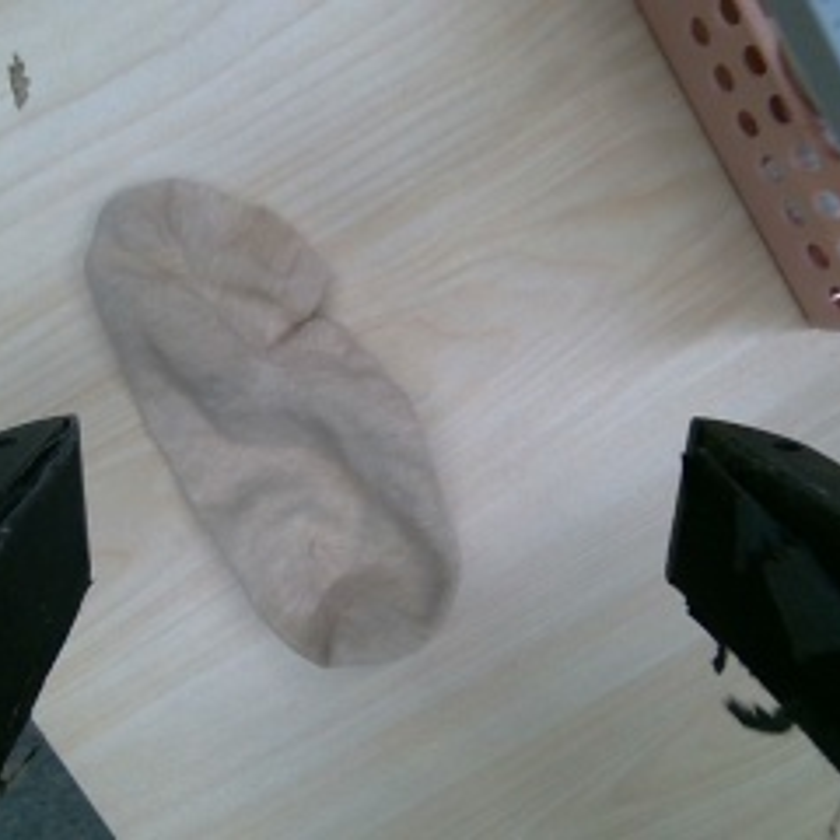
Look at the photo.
| width of the beige sock at (278,421) in scene (m) | 0.075 |
| real length of the beige sock at (278,421) (m) | 0.172 |
